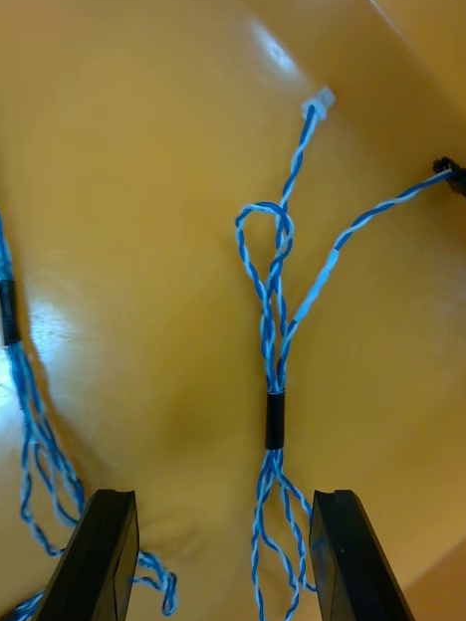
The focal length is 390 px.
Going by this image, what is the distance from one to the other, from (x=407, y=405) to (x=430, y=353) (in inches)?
0.73

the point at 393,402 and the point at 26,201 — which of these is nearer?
the point at 26,201

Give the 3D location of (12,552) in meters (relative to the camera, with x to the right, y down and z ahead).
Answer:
(-0.076, 0.084, 0.133)

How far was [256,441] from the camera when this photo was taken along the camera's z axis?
0.419 feet

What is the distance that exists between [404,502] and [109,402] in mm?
107

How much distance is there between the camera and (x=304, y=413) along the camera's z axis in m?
0.13

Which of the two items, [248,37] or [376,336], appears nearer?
[248,37]

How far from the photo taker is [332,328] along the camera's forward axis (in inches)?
4.74

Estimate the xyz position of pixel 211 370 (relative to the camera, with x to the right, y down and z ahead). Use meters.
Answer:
(-0.007, 0.019, 0.121)

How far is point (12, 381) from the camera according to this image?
11.8 cm

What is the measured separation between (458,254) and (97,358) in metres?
0.11

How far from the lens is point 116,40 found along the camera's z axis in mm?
100

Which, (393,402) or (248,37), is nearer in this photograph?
(248,37)

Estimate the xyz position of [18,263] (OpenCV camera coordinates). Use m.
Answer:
(-0.061, -0.014, 0.111)

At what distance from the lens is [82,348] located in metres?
0.12

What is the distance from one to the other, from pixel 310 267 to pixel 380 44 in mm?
61

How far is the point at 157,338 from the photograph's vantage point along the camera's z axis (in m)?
0.12

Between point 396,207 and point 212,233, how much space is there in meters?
0.05

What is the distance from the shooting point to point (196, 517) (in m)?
0.13

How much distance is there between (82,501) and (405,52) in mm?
164

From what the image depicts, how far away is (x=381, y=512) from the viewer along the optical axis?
137mm
